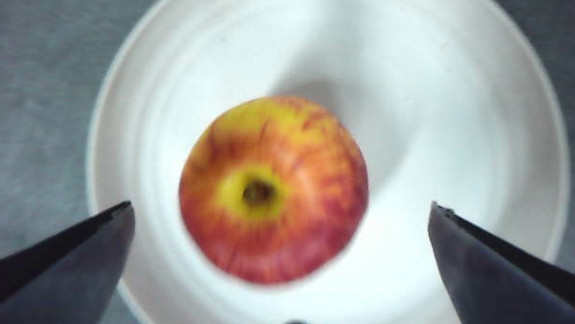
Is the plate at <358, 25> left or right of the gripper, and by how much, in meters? Roughly 0.031m right for the plate at <358, 25>.
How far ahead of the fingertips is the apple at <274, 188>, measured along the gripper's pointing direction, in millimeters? 9mm along the approach axis.
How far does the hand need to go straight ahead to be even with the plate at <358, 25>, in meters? 0.088m ahead.
